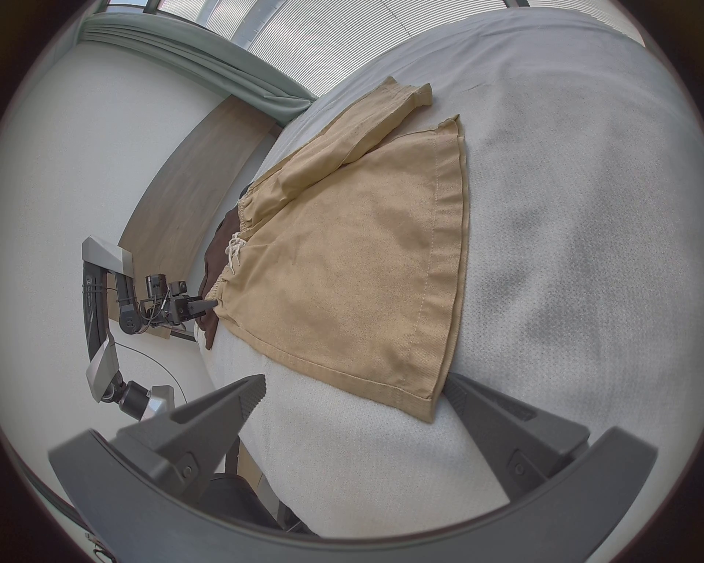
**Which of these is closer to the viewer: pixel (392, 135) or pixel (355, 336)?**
pixel (355, 336)

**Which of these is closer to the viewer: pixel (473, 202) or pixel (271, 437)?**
pixel (473, 202)

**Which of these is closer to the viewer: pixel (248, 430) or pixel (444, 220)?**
pixel (444, 220)

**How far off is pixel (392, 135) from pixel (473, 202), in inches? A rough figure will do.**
about 5 in

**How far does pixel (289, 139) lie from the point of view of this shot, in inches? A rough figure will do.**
about 25 in

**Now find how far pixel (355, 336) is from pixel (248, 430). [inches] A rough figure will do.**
about 8 in

